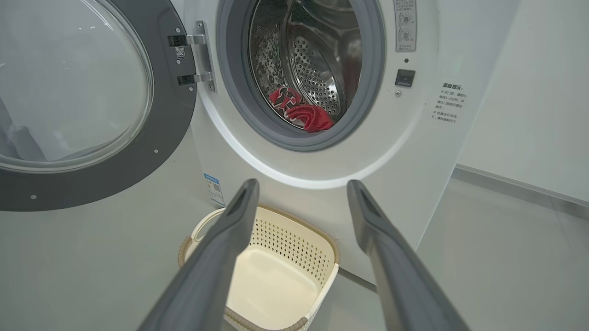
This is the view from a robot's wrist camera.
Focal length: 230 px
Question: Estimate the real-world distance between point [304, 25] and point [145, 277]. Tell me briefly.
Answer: roughly 775 mm

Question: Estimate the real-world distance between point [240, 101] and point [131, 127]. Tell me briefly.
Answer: roughly 198 mm

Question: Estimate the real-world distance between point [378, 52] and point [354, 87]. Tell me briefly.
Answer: roughly 382 mm

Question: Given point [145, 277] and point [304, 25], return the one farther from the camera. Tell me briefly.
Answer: It's point [304, 25].

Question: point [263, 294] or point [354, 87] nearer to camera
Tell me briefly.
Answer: Point [263, 294], I think.

